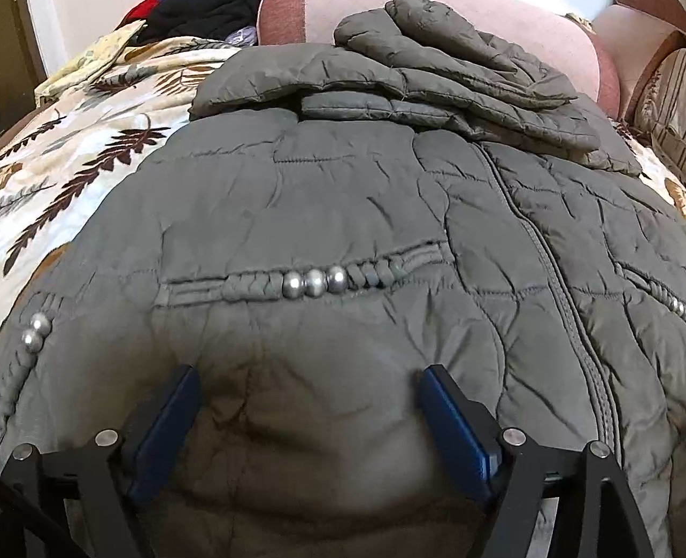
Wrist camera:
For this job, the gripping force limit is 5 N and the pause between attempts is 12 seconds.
Q: The jacket near (340,202) — depth? Reply in plain English.
A: Roughly 16.6 centimeters.
Q: Which is nearer to the camera, would you say: the point at (57,438) or the point at (486,171)? Reply in plain English.
A: The point at (57,438) is closest.
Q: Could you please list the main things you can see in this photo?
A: Quilted jacket, leaf-print fabric, gripper fingers, piled cloth
Q: Please identify which of the point at (433,83) and the point at (573,371) is nearest the camera. Reply in plain English.
A: the point at (573,371)
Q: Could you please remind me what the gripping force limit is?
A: The gripping force limit for this job is 5 N.
Q: Is the point at (242,89) more than 20 centimeters from where the picture was taken? (yes/no)
A: Yes.
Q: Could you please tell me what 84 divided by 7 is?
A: It is 12.
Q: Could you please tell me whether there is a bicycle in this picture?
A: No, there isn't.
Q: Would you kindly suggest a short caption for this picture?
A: Gripper poised over some laid-out clothing
